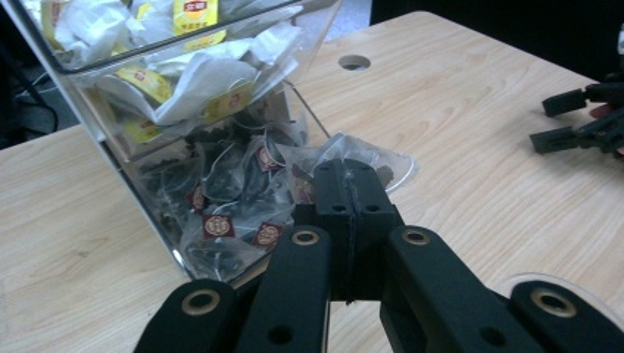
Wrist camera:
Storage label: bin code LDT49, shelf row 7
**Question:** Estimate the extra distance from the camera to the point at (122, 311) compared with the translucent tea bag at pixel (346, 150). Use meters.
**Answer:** 0.099 metres

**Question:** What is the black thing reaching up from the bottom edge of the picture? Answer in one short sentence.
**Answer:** It is a robotic gripper with its jaws closed together.

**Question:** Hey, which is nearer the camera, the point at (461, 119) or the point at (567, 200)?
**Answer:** the point at (567, 200)

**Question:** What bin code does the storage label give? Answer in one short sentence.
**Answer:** The bin code on the label is LDT49.

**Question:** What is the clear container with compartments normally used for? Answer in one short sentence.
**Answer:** It is normally used for storing small items and keeping them sorted.

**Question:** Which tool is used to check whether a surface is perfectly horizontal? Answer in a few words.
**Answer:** A spirit level.

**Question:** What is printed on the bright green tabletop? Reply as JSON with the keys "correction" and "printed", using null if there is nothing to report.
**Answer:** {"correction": "The tabletop is not bright green; it is a light wood colour.", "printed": null}

